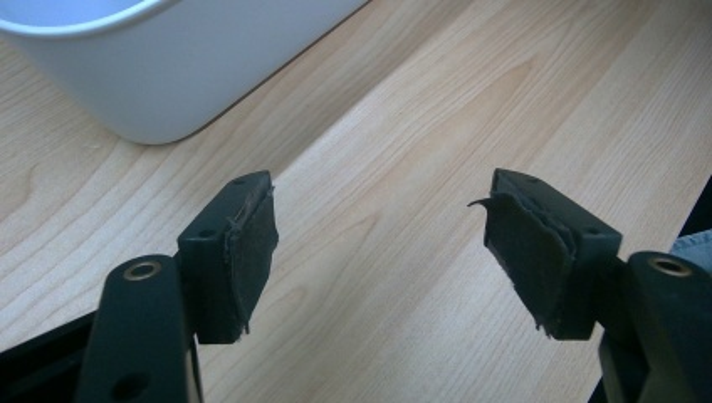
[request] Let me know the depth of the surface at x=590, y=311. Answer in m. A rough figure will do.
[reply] About 0.07 metres.
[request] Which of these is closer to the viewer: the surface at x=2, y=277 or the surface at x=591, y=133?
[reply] The nearer one is the surface at x=2, y=277.
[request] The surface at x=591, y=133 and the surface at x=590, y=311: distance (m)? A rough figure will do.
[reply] Just about 0.17 metres.
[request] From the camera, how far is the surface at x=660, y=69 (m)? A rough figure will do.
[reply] About 0.23 metres.
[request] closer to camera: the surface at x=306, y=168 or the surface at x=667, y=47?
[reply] The surface at x=306, y=168, by the look of it.
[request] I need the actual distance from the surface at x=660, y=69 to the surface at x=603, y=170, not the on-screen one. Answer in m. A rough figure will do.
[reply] About 0.09 metres apart.
